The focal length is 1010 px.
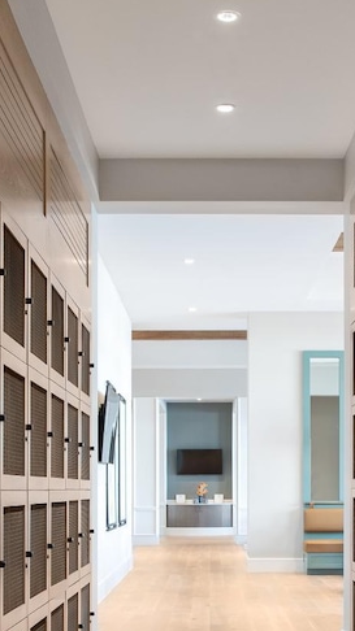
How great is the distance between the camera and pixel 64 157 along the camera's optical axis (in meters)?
4.96

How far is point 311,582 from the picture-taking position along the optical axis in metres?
10.1

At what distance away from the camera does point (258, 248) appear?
8335mm

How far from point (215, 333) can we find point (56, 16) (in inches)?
332

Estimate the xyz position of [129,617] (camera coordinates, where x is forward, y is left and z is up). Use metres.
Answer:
(7.65, 0.38, -2.33)

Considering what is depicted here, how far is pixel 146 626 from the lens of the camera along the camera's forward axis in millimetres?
7141

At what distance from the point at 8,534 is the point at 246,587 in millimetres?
6586

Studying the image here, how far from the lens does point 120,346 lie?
10.8 metres

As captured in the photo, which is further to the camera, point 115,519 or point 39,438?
point 115,519

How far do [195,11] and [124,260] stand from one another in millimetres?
4471

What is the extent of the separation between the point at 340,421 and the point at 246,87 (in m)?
6.63

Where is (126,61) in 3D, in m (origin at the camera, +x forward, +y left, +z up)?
(4.93, 0.22, 1.15)

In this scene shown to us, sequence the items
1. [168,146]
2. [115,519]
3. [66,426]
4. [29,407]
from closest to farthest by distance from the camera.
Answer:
[29,407] < [66,426] < [168,146] < [115,519]

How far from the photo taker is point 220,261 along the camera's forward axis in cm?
884

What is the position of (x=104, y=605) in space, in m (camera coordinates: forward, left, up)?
(8.39, 0.63, -2.45)

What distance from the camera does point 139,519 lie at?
16.8 m

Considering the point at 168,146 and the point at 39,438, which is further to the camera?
the point at 168,146

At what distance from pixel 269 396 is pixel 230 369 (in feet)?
11.8

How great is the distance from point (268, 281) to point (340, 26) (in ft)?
17.2

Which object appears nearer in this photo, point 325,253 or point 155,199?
point 155,199

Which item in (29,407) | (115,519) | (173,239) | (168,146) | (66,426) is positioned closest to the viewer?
(29,407)

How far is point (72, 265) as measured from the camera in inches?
204

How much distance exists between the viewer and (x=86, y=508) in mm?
5504
